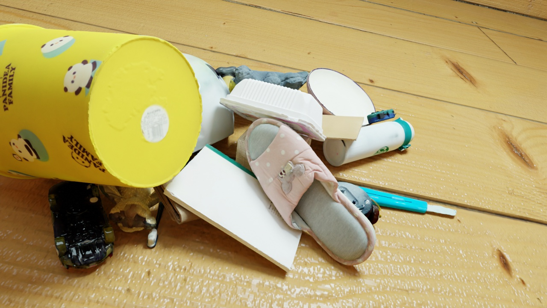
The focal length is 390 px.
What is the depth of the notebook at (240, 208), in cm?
60.7
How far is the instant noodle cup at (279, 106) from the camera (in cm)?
69.1
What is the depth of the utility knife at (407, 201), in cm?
72.8
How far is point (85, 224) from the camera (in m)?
0.524
